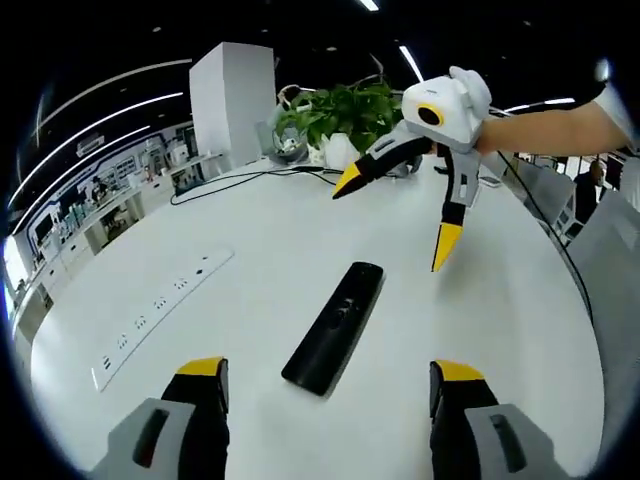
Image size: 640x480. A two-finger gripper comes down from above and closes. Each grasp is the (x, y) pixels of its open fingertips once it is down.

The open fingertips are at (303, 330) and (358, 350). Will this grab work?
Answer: Yes

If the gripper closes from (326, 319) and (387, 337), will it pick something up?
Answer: No

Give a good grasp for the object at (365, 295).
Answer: [[313, 308], [372, 329]]

